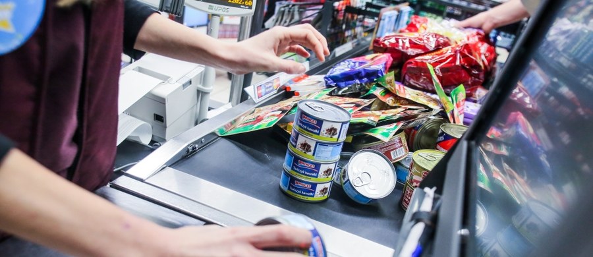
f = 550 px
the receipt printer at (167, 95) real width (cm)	14
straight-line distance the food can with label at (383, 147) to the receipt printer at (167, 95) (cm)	41
